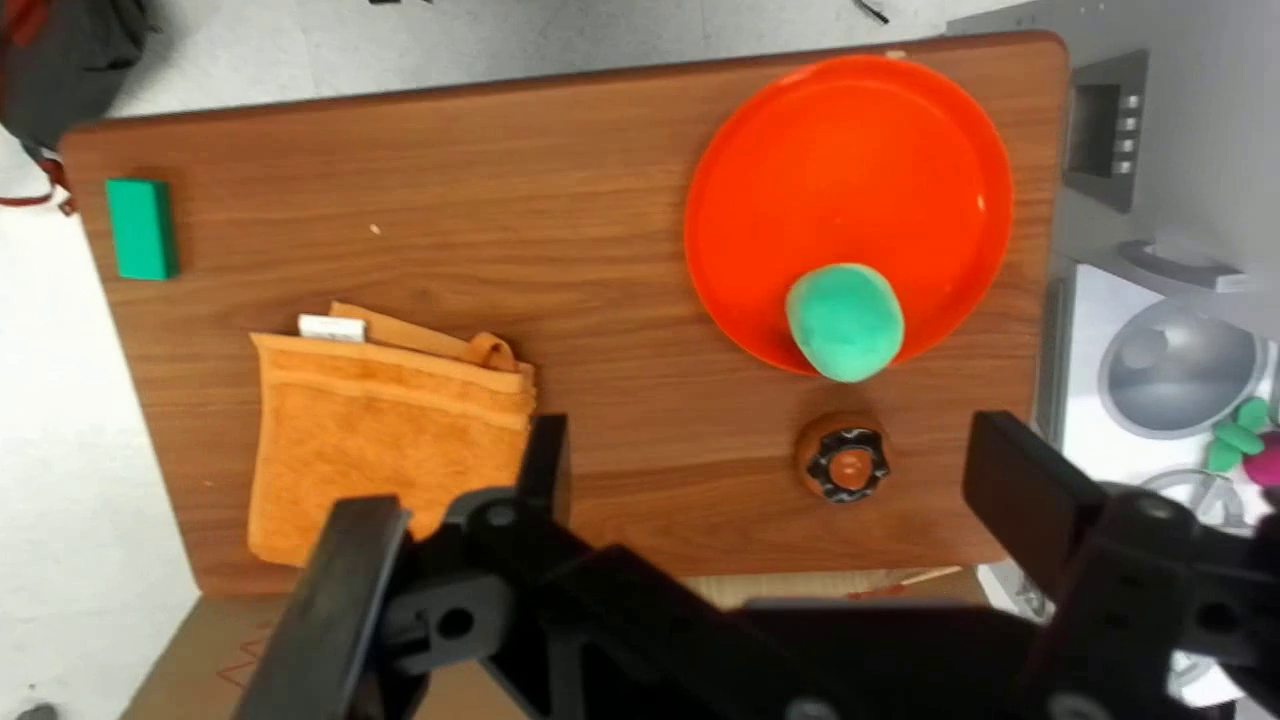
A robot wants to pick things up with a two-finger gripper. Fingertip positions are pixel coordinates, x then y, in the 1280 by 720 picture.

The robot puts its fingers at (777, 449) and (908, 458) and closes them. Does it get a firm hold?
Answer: Yes

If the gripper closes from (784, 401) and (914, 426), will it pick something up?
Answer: No

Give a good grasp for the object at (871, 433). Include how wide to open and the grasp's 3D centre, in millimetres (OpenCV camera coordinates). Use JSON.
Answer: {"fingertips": [[784, 473], [902, 428]], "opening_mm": 83, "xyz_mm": [133, 59, 492]}

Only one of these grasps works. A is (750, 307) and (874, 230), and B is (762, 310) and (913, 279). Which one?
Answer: B

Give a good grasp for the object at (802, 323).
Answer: [[782, 353], [904, 275]]

